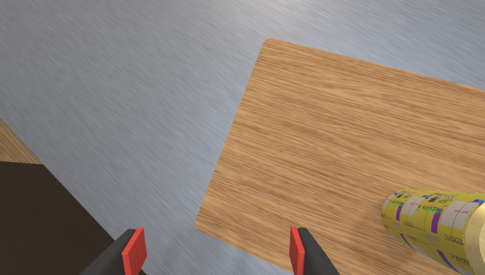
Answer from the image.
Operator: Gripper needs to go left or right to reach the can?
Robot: Right
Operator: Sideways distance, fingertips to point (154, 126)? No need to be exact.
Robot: Left: 101 millimetres
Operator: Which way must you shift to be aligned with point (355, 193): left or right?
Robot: Right
